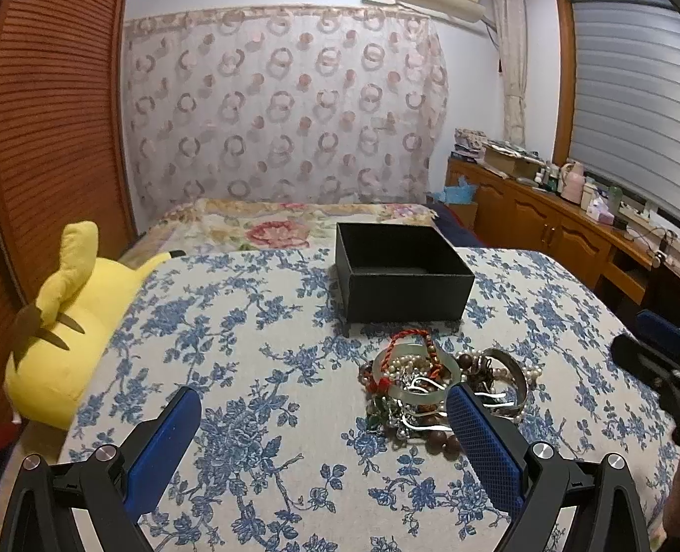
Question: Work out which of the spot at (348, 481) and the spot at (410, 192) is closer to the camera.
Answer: the spot at (348, 481)

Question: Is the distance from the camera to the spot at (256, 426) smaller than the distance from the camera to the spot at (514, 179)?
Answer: yes

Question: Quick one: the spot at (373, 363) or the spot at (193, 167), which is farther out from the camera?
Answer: the spot at (193, 167)

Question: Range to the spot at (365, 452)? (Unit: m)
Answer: approx. 0.183 metres

